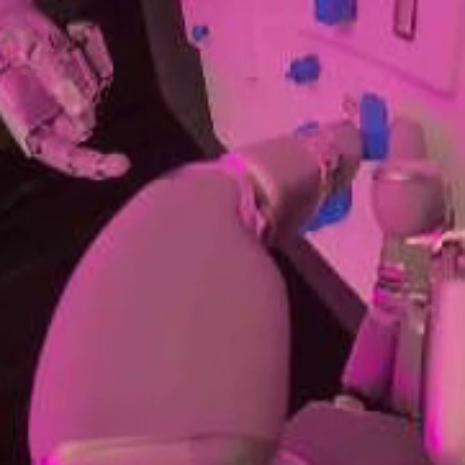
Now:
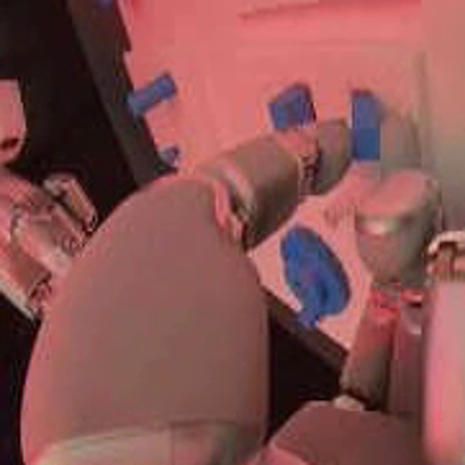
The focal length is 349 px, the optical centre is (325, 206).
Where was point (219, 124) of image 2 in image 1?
[255, 0]
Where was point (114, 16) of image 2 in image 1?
out of view
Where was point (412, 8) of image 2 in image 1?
out of view
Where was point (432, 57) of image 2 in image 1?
out of view
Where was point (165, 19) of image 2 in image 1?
out of view
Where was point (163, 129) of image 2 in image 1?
out of view
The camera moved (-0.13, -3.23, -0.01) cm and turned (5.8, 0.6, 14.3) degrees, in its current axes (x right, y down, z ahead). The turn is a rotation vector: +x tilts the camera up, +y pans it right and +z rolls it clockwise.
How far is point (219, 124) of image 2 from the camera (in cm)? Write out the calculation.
In image 1: (255, 0)
Lens distortion: too large to triangulate
Depth by eye ~ 25.1 cm
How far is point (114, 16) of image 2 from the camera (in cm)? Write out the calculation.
In image 1: out of view, so can't triangulate
Depth by eye ~ 32.5 cm
